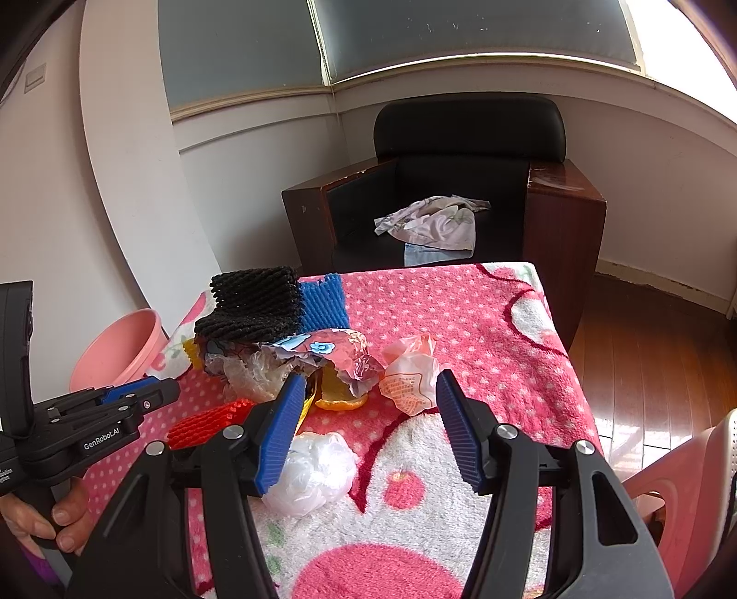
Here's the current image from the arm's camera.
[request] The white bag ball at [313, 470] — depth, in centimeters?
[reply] That's 14.1 cm.
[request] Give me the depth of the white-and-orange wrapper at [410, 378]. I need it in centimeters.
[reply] Roughly 20.2 cm from the viewpoint.
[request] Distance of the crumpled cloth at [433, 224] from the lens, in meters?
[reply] Depth: 0.786 m.
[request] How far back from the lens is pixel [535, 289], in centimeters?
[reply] Depth: 31.1 cm.
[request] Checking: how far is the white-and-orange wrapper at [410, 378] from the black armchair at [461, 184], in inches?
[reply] It's about 38.4 in.
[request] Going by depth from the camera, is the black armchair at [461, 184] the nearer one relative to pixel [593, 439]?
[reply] no
